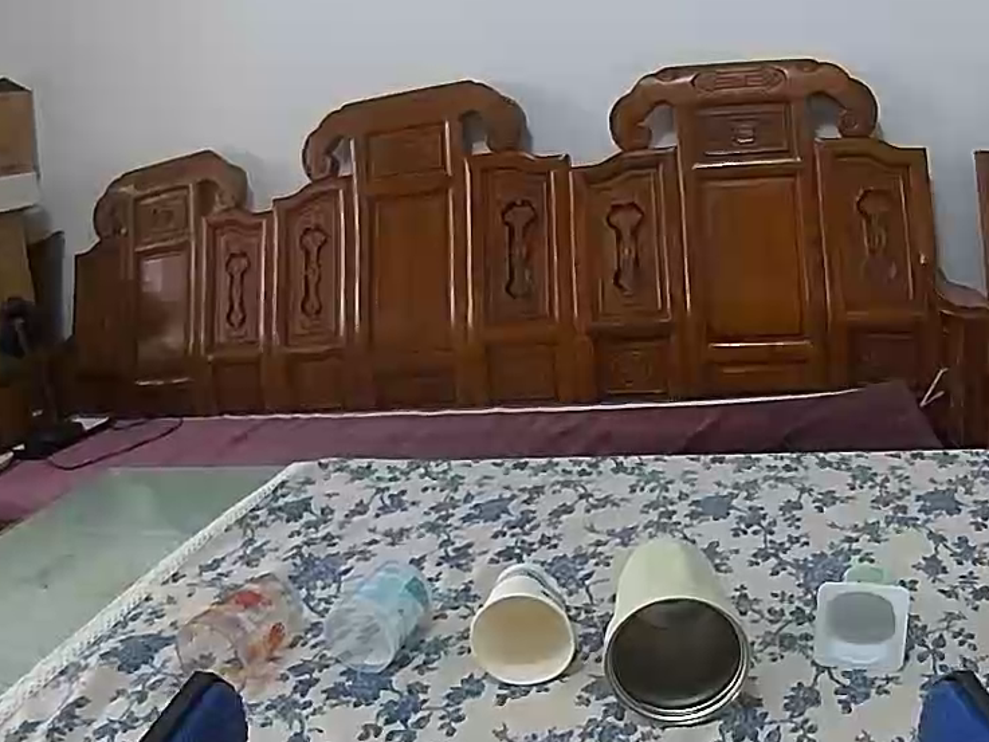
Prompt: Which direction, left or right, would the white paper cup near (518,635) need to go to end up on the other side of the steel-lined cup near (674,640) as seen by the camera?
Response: Right

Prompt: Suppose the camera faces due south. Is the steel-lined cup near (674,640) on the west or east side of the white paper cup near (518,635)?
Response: West

